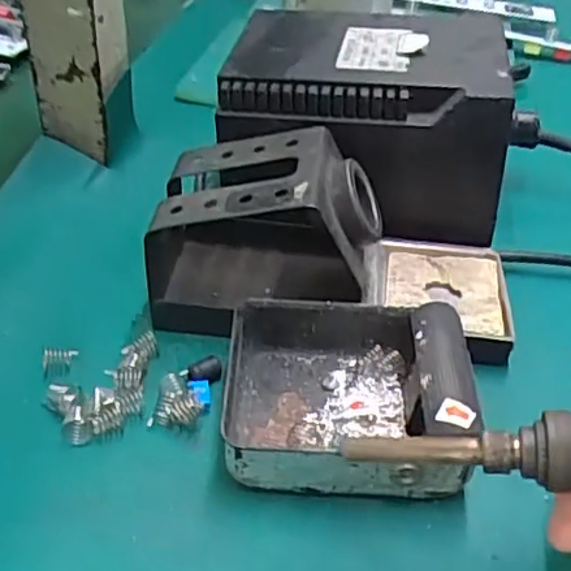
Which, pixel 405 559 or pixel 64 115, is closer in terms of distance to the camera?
pixel 405 559

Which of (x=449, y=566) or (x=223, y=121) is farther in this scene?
(x=223, y=121)

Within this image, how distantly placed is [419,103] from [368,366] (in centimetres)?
12.4

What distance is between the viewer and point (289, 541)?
0.25 meters

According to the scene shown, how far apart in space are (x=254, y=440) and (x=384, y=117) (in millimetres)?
161

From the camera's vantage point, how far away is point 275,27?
0.39 meters

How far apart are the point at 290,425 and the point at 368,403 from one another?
0.106 ft

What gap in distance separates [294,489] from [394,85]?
0.19 m

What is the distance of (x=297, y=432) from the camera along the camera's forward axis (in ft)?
0.93

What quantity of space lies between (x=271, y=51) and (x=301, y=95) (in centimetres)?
4.3

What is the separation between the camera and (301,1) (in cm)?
47.8

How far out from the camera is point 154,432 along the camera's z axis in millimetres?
284

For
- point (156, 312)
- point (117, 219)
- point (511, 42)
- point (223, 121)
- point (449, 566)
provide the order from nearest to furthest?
point (449, 566), point (156, 312), point (223, 121), point (117, 219), point (511, 42)

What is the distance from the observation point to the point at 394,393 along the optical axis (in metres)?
0.30

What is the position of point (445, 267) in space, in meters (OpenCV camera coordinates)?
(0.079, -0.009, 0.358)

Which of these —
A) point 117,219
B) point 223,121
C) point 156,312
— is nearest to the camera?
point 156,312

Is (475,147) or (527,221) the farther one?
(527,221)

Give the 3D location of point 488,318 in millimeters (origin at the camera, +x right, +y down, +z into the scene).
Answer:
(92, 15, 326)

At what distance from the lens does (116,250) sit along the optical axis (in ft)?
1.24

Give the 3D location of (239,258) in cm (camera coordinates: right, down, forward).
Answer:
(-2.3, -1.4, 37.2)

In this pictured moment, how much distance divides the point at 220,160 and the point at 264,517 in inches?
6.28

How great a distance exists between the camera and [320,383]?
1.005 ft

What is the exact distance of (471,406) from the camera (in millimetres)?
254
